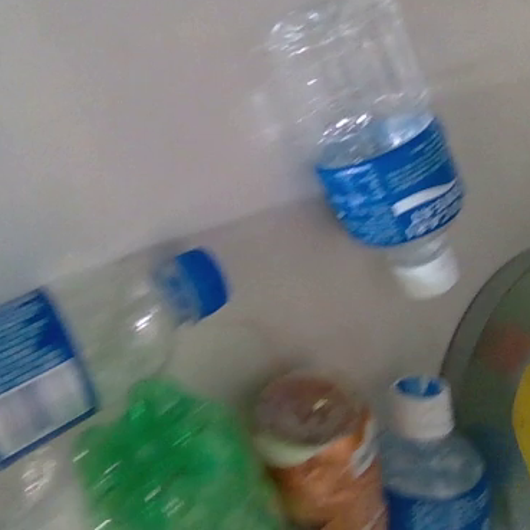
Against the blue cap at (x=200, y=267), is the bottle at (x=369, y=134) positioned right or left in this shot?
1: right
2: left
1
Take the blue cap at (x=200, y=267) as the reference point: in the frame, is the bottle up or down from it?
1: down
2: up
2
